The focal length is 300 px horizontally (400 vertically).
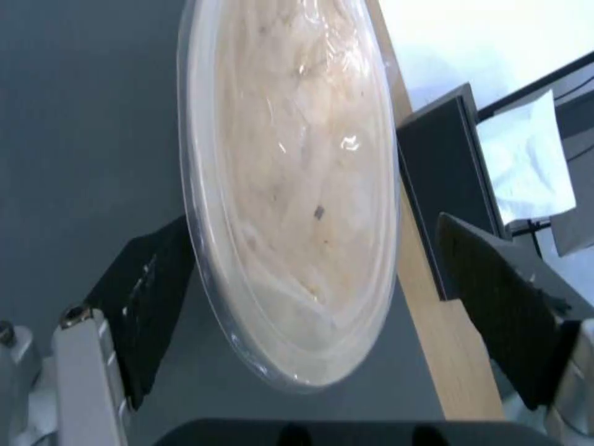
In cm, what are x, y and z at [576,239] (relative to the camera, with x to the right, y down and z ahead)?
(122.5, 4.7, 129.1)

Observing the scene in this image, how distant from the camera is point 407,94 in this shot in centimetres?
52.6

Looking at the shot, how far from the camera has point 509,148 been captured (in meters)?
0.394

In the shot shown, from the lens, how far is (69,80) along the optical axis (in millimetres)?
127

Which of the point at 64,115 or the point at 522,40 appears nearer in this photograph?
the point at 64,115

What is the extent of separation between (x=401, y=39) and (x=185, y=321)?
20.34 inches

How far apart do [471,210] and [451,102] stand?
10.4 cm

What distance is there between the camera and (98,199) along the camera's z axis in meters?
0.127

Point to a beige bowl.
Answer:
(291, 186)

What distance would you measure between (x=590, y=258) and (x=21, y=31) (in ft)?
9.596

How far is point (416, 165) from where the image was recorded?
0.394 meters

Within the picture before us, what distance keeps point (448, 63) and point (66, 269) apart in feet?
1.789

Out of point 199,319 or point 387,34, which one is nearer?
point 199,319

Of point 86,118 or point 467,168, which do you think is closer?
point 86,118

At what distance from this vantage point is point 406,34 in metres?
0.509

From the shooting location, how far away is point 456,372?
0.410m

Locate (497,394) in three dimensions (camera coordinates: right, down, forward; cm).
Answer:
(37.6, 23.6, 55.1)

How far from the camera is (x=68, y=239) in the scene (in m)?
0.116
